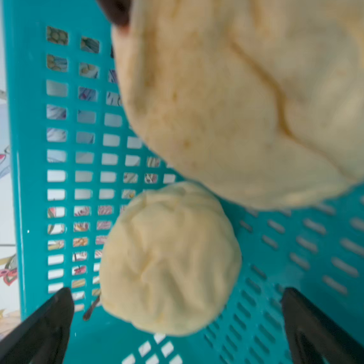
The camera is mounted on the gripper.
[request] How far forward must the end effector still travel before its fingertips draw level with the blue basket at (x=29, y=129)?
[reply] ~41 millimeters
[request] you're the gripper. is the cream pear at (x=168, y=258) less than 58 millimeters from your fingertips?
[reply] yes
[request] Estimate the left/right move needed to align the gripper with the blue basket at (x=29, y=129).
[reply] 73 millimeters left
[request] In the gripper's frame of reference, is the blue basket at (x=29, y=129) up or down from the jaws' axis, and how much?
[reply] 62 millimeters up
